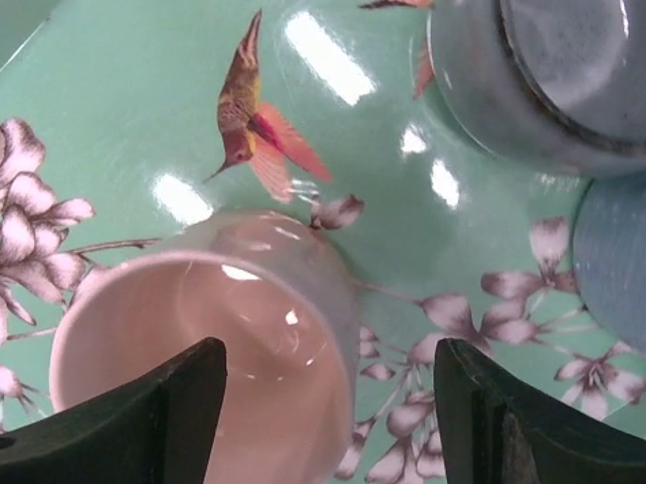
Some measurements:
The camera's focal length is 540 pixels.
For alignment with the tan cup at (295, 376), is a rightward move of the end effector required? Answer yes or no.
No
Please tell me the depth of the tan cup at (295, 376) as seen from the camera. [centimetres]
Around 23.4 cm
